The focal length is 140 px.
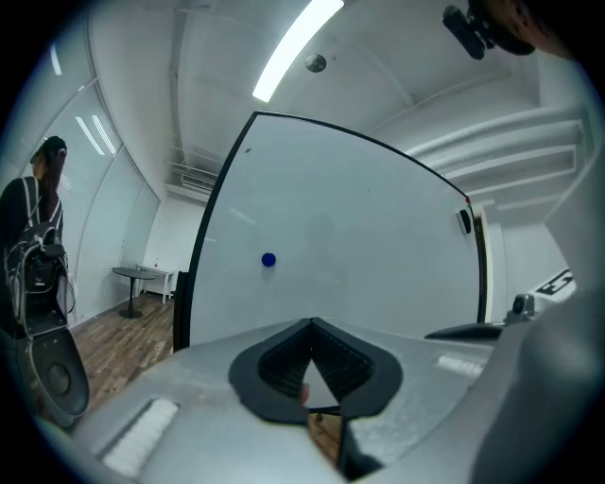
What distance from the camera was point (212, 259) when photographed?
27.6cm

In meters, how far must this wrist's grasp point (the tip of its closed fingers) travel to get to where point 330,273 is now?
0.212

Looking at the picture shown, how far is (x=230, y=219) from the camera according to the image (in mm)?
301

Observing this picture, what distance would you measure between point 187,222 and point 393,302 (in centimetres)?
417.0

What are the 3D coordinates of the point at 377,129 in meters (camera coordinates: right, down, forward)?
(0.936, -1.472, 1.427)

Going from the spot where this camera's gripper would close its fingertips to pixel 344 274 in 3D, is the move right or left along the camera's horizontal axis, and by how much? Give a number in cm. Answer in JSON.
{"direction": "right", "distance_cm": 8.4}

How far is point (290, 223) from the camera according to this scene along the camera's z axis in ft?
1.066

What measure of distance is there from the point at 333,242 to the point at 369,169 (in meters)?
0.284

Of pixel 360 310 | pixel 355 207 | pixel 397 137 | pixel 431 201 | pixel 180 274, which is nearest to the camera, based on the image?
pixel 180 274

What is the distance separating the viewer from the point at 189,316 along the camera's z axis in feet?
0.778

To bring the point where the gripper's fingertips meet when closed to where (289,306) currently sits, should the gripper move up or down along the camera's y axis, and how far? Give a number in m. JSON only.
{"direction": "down", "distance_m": 0.081}

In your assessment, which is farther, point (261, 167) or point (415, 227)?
point (415, 227)

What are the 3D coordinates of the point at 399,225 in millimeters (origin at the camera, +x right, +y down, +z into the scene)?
(284, -54, 382)

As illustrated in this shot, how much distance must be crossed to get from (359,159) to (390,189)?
0.142 metres

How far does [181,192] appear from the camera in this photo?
2764mm

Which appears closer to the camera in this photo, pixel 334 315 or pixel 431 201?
pixel 334 315

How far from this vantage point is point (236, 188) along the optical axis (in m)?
0.320

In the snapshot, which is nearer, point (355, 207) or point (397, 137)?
point (355, 207)

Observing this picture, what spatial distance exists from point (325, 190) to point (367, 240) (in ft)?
0.557

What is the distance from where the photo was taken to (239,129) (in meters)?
1.839

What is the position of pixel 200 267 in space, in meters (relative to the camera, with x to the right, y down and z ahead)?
(-0.225, 0.052, 0.268)

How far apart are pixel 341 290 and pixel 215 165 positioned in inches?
139.42

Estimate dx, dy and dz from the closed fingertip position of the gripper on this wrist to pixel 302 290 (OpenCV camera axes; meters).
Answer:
(-0.014, 0.049, 0.187)

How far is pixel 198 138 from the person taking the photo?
1923 mm

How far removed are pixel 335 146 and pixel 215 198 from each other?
390 millimetres

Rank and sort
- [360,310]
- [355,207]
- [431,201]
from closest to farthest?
[360,310]
[355,207]
[431,201]

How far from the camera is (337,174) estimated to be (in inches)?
14.96
